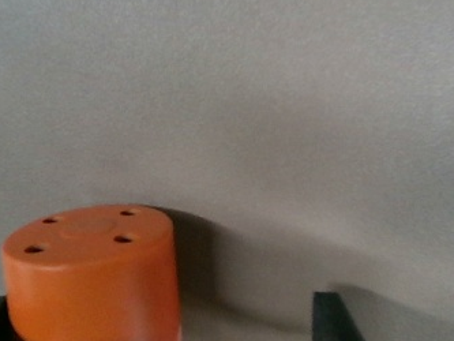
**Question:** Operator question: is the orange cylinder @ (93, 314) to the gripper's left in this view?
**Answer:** Yep.

